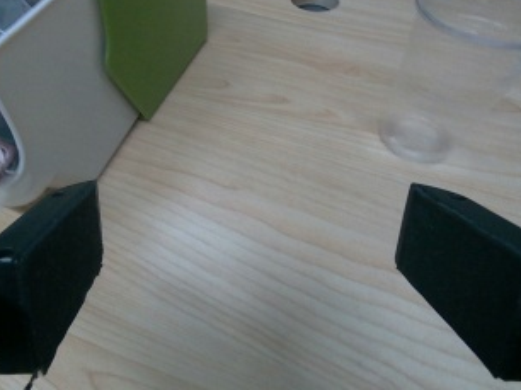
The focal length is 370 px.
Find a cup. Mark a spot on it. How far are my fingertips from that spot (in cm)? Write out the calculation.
Where the fingertips would meet: at (241, 207), depth ≈ 11.2 cm
Cup: at (489, 24), depth ≈ 20.5 cm
Ahead = object depth − fingertip depth = 20.5 − 11.2 = 9.3 cm
Right of the fingertips ≈ 14.6 cm
Down from the fingertips ≈ -9.6 cm
Distance = √(ahead² + right² + down²) = √(9.3² + 14.6² + (-9.6)²) = 19.8 cm
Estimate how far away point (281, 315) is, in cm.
18.7
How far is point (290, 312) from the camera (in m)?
0.188
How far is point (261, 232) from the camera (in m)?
0.217
